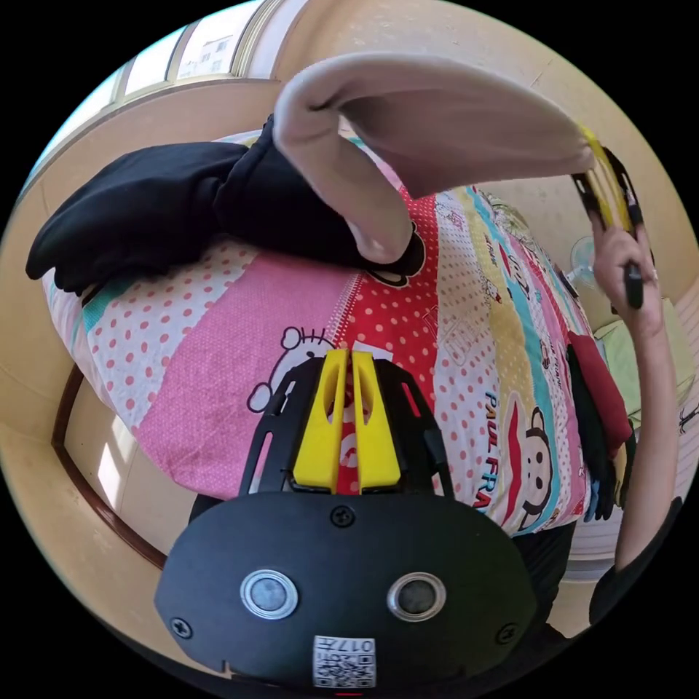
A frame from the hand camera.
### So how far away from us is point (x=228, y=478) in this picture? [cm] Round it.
11 cm

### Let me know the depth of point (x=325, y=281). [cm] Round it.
20 cm

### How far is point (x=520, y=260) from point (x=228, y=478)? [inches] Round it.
37 in

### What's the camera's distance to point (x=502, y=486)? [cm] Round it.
16 cm

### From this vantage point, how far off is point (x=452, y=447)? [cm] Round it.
16 cm

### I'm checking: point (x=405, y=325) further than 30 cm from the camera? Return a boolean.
False

